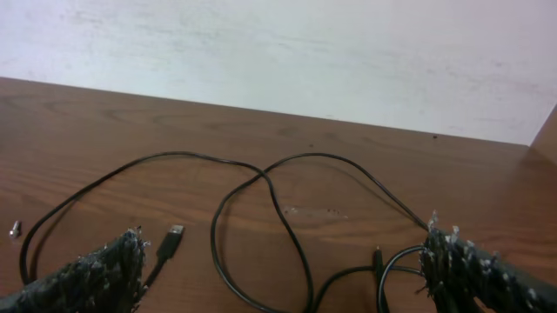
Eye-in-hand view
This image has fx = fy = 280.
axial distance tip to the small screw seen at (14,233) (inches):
6
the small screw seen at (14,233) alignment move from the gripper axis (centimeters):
left 26, then down 12
